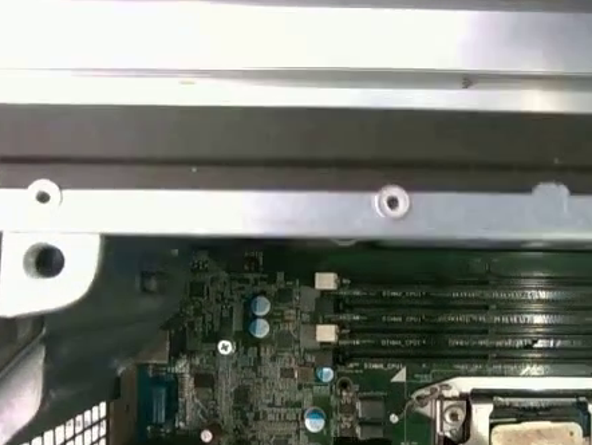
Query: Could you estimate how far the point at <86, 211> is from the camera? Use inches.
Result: 3.1 inches
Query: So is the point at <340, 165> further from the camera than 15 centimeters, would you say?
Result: No
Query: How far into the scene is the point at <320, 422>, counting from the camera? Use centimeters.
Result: 20.8 centimeters
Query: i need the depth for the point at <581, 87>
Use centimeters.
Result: 25.7 centimeters
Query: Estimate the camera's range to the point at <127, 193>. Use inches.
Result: 3.1 inches
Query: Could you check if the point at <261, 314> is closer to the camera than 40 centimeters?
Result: Yes
